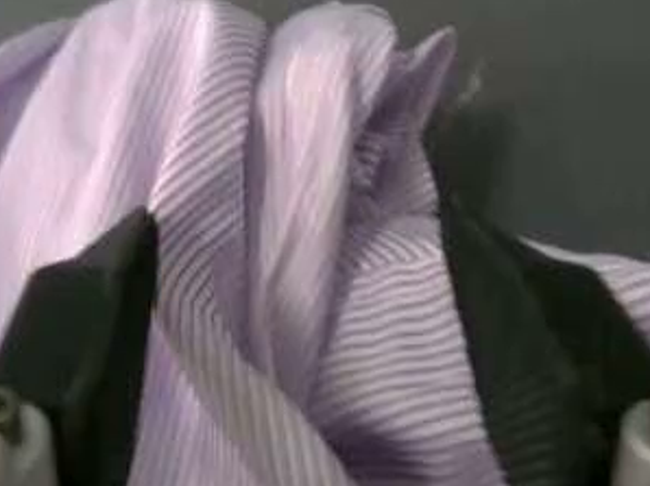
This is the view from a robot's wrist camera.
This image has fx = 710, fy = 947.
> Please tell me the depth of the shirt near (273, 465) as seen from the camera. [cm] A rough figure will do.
It's 14 cm away.
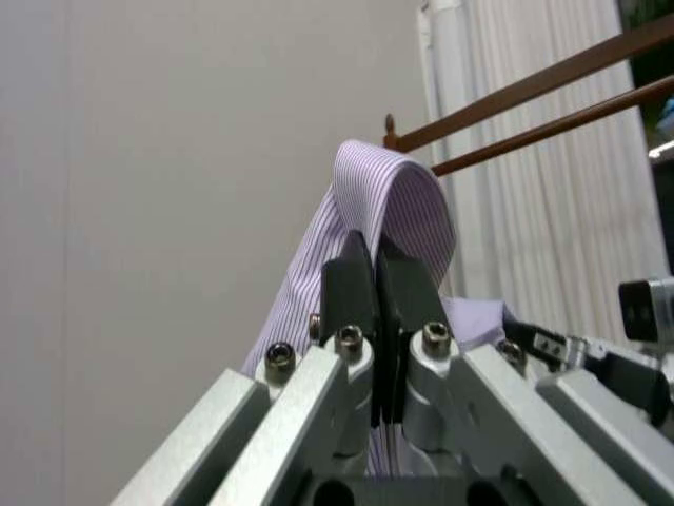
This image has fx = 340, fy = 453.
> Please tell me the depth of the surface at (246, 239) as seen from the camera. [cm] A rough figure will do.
It's 67 cm away.
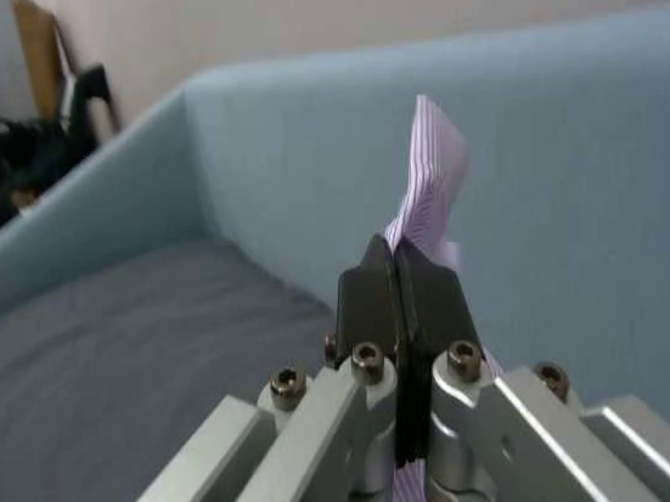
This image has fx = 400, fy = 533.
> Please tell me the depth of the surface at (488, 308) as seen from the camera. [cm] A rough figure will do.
It's 51 cm away.
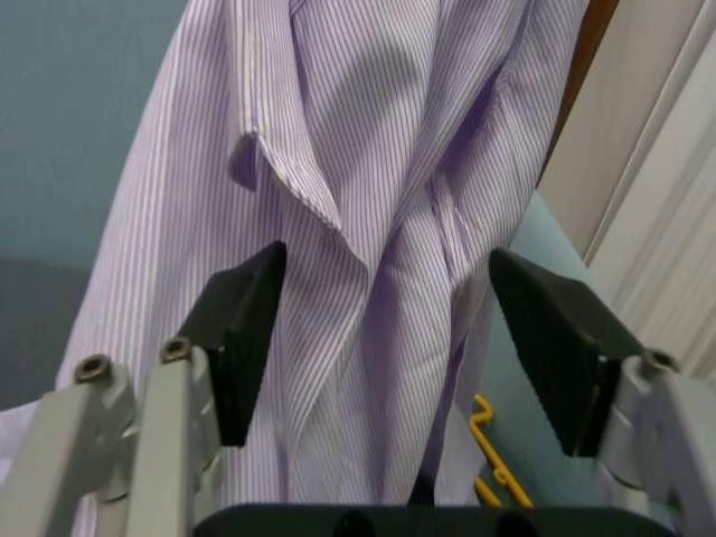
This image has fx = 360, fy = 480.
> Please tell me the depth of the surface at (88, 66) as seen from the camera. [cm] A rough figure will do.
It's 44 cm away.
